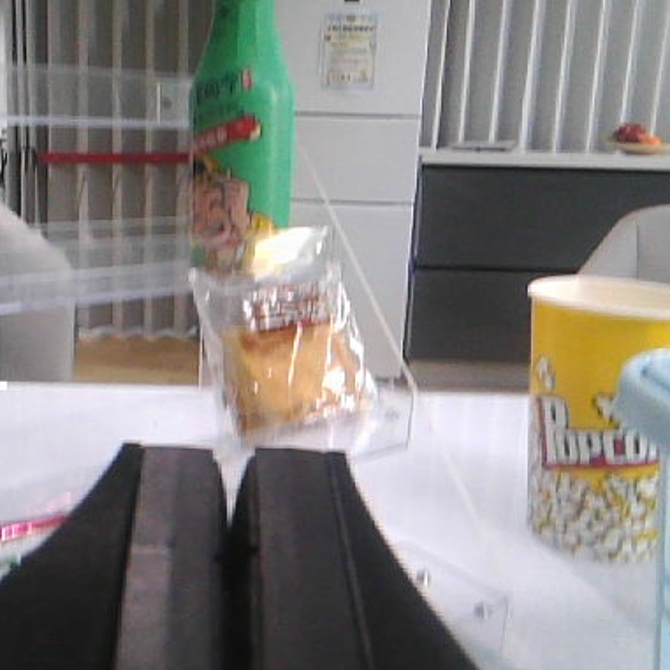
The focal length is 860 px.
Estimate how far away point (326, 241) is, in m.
0.562
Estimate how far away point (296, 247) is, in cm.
54.0
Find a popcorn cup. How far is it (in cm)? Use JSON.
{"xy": [593, 466], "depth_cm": 58.2}
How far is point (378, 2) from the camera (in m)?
3.260
